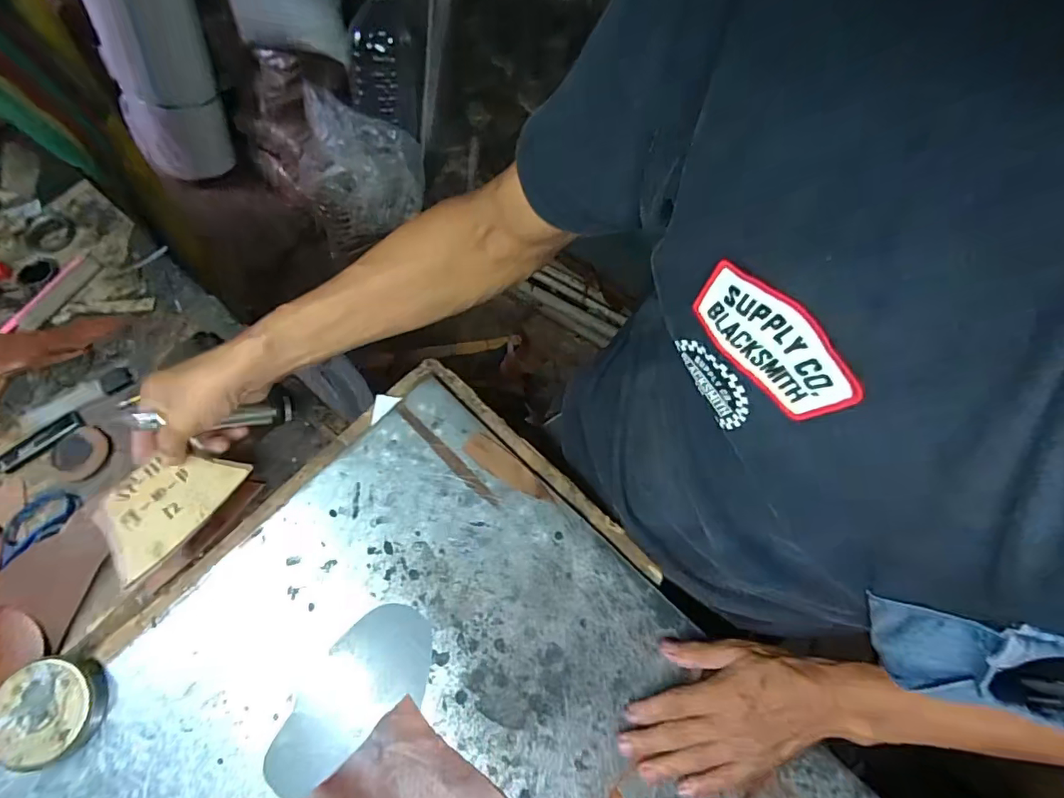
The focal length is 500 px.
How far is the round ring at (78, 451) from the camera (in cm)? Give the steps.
Endpoints: (61, 477), (106, 436)
Real size ≈ 6.3 cm
Size in pixels = √((106 − 61)² + (477 − 436)²) = 61 px
Distance = focal length × real size / size in pixels = 500 × 6.3 / 61 = 51.6 cm
